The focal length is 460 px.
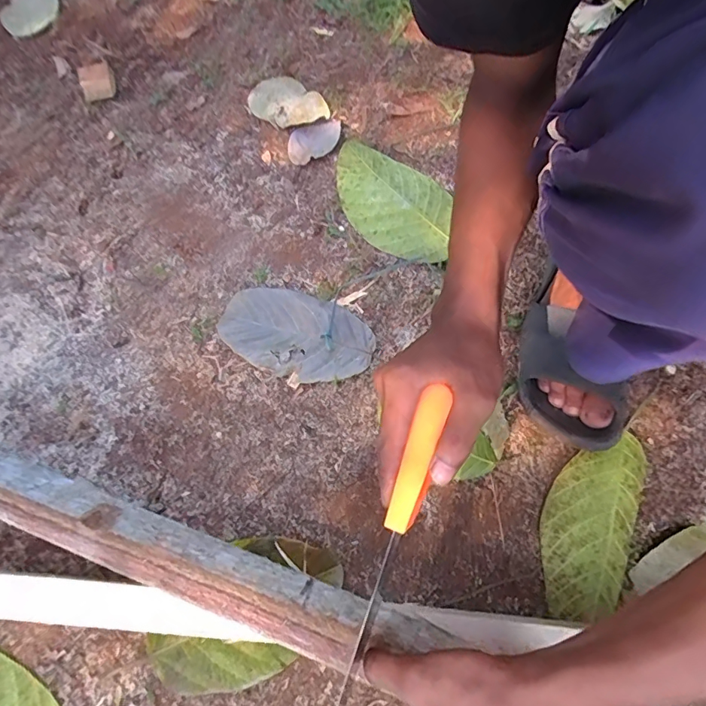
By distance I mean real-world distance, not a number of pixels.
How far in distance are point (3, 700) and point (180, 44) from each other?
980 millimetres

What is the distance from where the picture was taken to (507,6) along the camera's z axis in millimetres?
291

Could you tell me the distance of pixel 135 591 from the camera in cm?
41.4

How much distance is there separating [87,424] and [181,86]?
59.3 cm

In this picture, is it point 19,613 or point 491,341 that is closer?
point 491,341

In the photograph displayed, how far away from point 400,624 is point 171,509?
0.27 meters

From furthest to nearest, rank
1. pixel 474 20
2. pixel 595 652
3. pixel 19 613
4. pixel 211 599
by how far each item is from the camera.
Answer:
pixel 19 613 → pixel 211 599 → pixel 474 20 → pixel 595 652

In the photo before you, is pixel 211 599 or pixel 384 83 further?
pixel 384 83

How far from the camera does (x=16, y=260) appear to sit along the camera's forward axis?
62.7cm

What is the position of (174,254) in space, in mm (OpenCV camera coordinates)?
(-242, -134, 624)

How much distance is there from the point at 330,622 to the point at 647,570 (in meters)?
0.32

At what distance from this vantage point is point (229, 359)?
1.829 feet

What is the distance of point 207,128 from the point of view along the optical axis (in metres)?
0.71

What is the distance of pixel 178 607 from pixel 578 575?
1.235ft

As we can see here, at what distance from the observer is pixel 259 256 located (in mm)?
616

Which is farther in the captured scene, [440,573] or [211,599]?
[440,573]

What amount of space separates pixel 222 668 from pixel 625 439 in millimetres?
463

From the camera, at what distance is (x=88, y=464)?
517 millimetres

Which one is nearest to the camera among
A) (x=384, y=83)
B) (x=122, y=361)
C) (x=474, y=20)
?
(x=474, y=20)

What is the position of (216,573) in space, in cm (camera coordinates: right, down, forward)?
(-11.5, 18.5, 38.7)

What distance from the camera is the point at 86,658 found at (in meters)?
0.45

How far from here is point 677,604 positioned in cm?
26.6

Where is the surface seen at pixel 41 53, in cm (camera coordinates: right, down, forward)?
(-55.3, -53.2, 81.6)
